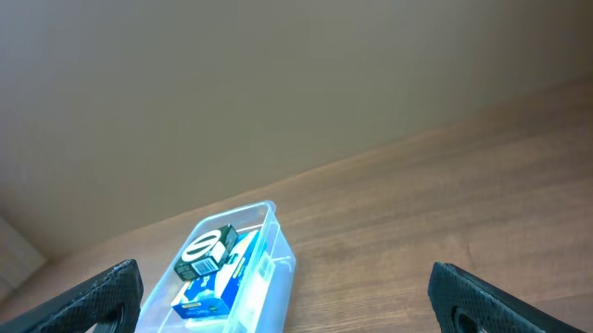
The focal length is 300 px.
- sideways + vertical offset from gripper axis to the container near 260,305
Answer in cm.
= left: 3.7, down: 20.1
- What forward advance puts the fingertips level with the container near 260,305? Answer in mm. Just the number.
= 159
